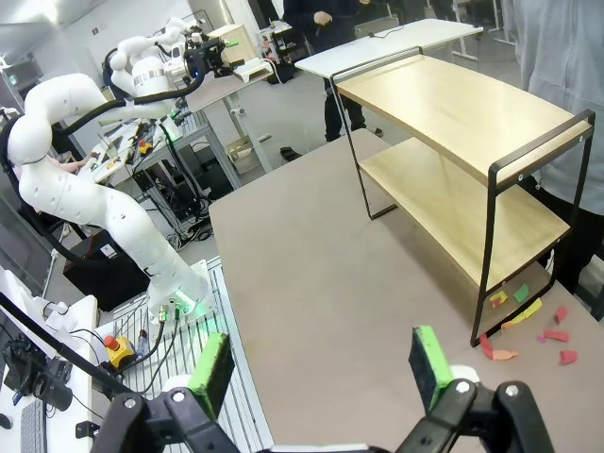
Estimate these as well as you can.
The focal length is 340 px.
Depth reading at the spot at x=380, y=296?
64.8cm.
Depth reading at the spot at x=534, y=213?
45.5cm.
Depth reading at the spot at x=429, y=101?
44.7cm.
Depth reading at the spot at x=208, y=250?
239.1cm.
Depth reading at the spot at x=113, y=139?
267.1cm.
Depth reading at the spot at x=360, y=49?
188.5cm.
